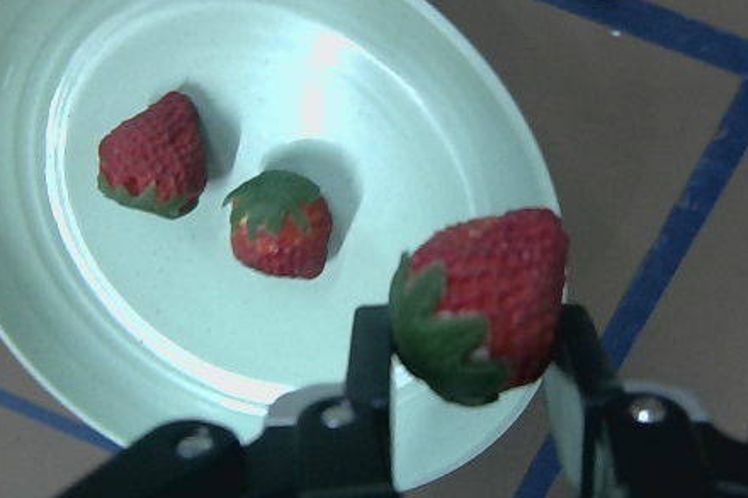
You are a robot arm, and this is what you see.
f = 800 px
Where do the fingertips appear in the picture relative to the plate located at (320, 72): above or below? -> In the picture, the fingertips are below the plate located at (320, 72).
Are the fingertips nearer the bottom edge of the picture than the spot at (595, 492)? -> No.
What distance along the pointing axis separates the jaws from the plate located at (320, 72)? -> Close to 7.9 cm.
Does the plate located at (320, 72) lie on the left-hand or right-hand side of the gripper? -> For the plate located at (320, 72), it's left.
